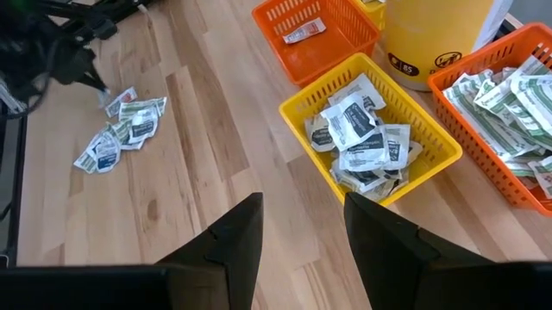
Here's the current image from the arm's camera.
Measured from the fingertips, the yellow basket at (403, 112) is 0.226 m away.
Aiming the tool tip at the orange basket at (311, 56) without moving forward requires 0.034 m to the right and 0.049 m up.
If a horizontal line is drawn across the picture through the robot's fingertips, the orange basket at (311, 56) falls above it.
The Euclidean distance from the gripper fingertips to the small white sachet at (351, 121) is 0.206 m.
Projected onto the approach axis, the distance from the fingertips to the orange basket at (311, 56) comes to 0.325 m.
